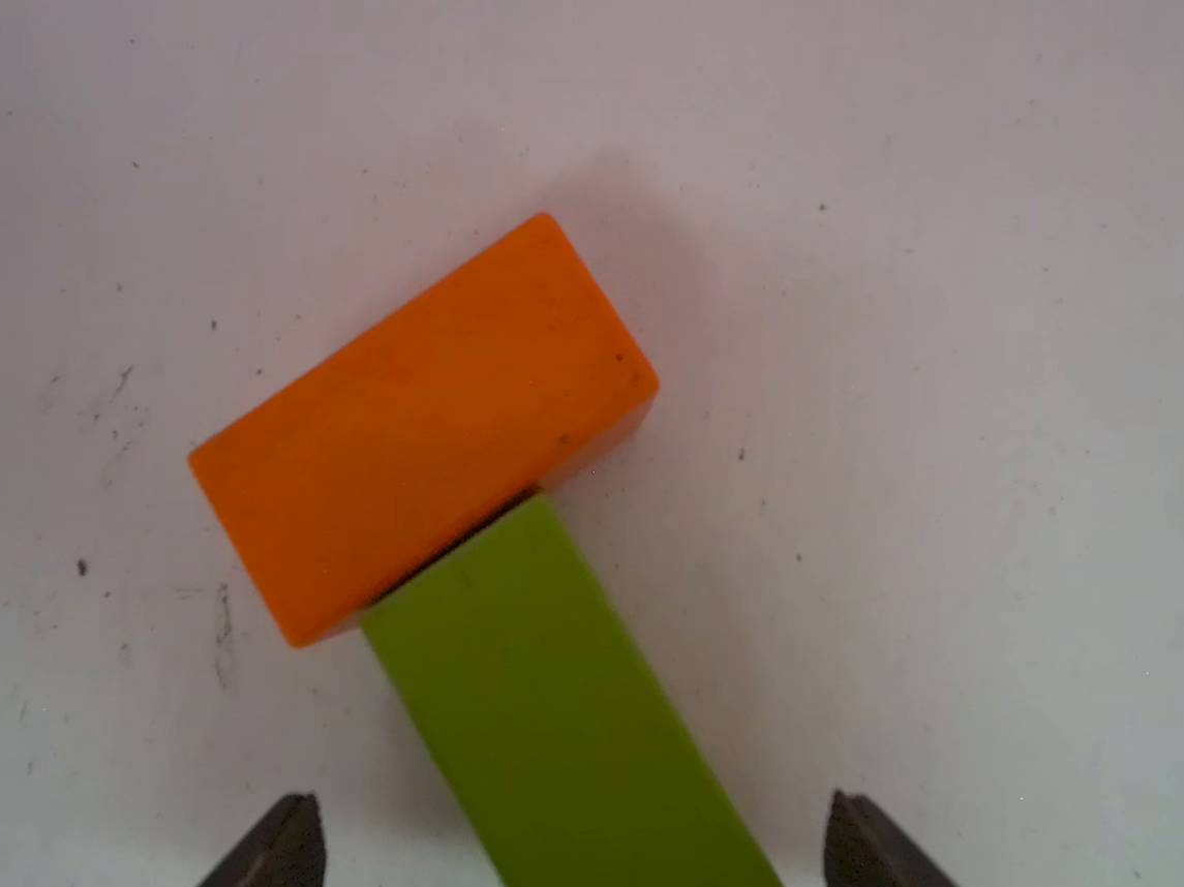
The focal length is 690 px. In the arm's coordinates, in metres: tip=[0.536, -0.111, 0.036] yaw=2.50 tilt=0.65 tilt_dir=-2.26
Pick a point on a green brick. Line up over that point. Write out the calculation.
Green brick: at (641, 883)
Going straight down, the gripper lands at: (566, 836)
Gap right in the picture ≈ 0.009 m
Gap up in the picture ≈ -0.003 m
Picture right, in the arm's axes = (cos(yaw), sin(yaw)) = (cos(2.50), sin(2.50)) = (-0.801, 0.598)
Picture up, in the arm's axes = (-sin(yaw), cos(yaw)) = (-0.598, -0.801)
Move = gap right × picture right + gap up × picture up = 0.009 × (-0.801, 0.598) + (-0.003) × (-0.598, -0.801) = (-0.005, 0.008) m
New position = tip + move = (0.536, -0.111) + (-0.005, 0.008) = (0.531, -0.103) m
Distance to move = √((-0.005)² + 0.008²) = 0.009 m
Already lined up (within 0.02 m)? 0.009 < 0.02, so yes
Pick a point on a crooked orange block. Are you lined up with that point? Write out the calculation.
Crooked orange block: at (496, 384)
Going straight down, the gripper lands at: (566, 836)
Gap right in the picture ≈ -0.010 m
Gap up in the picture ≈ 0.057 m
Picture right, in the arm's axes = (cos(yaw), sin(yaw)) = (cos(2.50), sin(2.50)) = (-0.801, 0.598)
Picture up, in the arm's axes = (-sin(yaw), cos(yaw)) = (-0.598, -0.801)
Move = gap right × picture right + gap up × picture up = -0.010 × (-0.801, 0.598) + 0.057 × (-0.598, -0.801) = (-0.026, -0.052) m
New position = tip + move = (0.536, -0.111) + (-0.026, -0.052) = (0.510, -0.163) m
Distance to move = √((-0.026)² + (-0.052)²) = 0.058 m
Lined up (within 0.02 m)? 0.058 ≥ 0.02, so no
